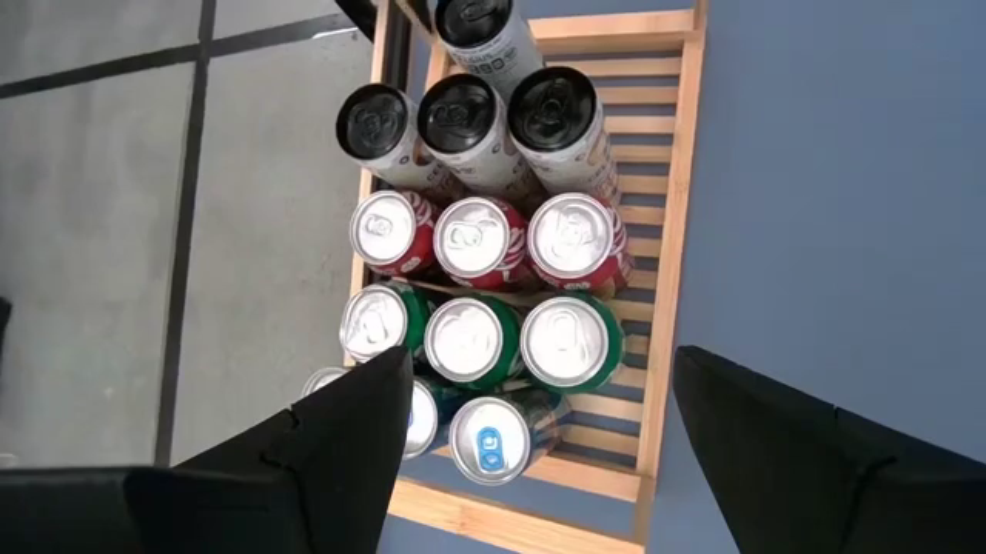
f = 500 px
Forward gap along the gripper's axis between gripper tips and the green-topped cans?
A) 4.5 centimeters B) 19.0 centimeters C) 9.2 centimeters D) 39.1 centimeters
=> B
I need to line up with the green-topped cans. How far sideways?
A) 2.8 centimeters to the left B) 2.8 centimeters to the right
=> A
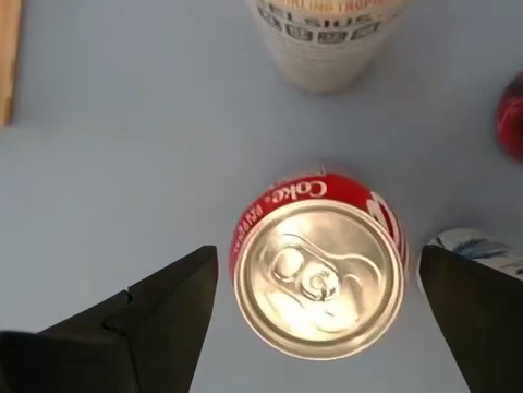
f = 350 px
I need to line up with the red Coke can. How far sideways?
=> 0.1 centimeters to the left.
